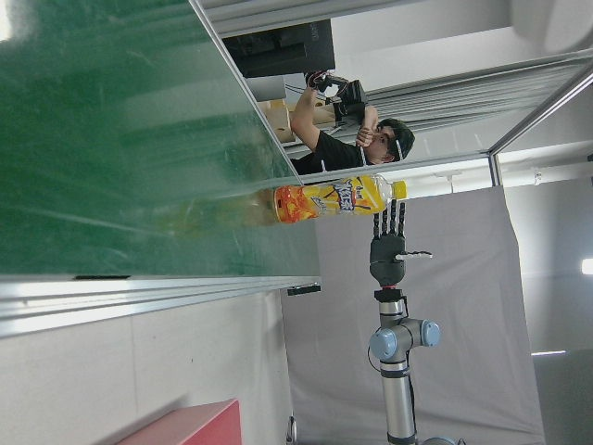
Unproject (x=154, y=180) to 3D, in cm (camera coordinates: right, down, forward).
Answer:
(-9.1, -2.6, 27.1)

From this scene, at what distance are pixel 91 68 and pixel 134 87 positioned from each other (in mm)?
46

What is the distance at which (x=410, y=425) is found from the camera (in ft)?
3.853

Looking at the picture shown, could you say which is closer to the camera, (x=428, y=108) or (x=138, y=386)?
(x=138, y=386)

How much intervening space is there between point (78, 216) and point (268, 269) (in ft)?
1.431

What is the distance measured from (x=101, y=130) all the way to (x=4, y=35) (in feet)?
0.203

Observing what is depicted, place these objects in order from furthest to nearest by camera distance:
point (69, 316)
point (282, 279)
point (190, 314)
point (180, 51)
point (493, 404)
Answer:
point (493, 404)
point (190, 314)
point (282, 279)
point (180, 51)
point (69, 316)

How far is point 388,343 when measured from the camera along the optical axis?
116.5 cm

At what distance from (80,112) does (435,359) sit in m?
1.654

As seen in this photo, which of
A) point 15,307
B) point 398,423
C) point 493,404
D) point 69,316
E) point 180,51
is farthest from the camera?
point 493,404

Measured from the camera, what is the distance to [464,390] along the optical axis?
1.598 metres

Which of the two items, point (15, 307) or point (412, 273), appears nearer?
point (15, 307)

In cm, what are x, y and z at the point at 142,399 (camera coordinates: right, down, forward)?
(-22.0, 25.1, 60.5)

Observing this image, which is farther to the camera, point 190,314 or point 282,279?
point 190,314

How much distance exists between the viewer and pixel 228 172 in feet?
1.478

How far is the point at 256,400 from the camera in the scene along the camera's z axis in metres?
1.178

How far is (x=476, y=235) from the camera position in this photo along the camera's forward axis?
1.653 meters

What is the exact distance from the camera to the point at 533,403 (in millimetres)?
1566

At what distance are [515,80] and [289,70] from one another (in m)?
1.828

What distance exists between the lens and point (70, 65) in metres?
0.198

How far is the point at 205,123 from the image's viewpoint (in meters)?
0.394

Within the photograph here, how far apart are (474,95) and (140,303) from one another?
2.912m

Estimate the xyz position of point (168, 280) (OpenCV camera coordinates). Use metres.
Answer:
(-0.083, 0.038, 0.275)
